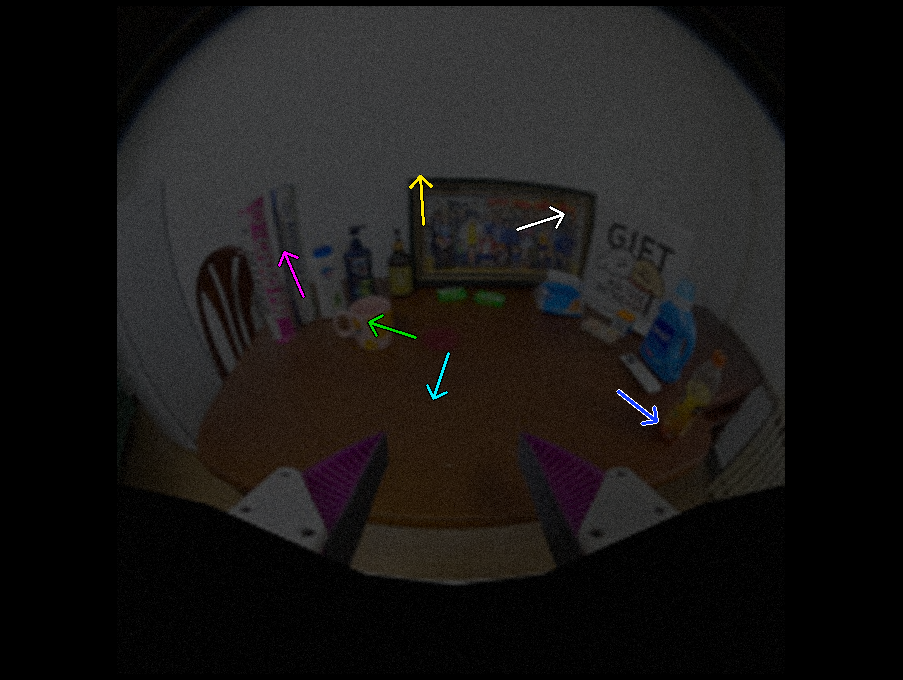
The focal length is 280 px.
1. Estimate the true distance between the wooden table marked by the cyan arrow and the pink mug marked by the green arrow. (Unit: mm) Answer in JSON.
{"answer_mm": 217}
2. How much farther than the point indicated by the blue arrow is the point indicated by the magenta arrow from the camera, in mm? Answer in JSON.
{"answer_mm": 133}
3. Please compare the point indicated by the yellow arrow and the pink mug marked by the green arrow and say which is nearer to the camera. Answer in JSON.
{"answer": "pink mug marked by the green arrow"}
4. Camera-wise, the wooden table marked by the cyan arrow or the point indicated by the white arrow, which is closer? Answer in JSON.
{"answer": "wooden table marked by the cyan arrow"}
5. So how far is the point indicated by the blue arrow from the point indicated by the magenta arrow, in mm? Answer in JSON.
{"answer_mm": 961}
